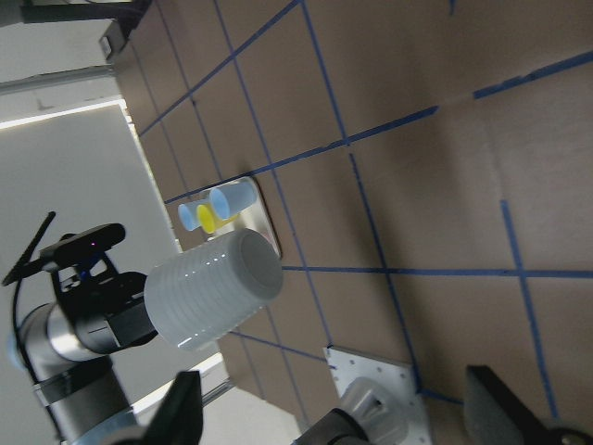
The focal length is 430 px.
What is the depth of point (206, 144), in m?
1.09
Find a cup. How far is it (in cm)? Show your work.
Location: (229, 198)
Opposite edges: (212, 207), (253, 187)
Span in pixels = sqrt((253 - 212)^2 + (207 - 187)^2) = 46 px
Physical span ≈ 10.5 cm
Distance = focal length * physical span / span in pixels = 430 * 10.5 / 46 = 98.2 cm
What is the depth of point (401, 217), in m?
0.70
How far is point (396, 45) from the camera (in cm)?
58.9
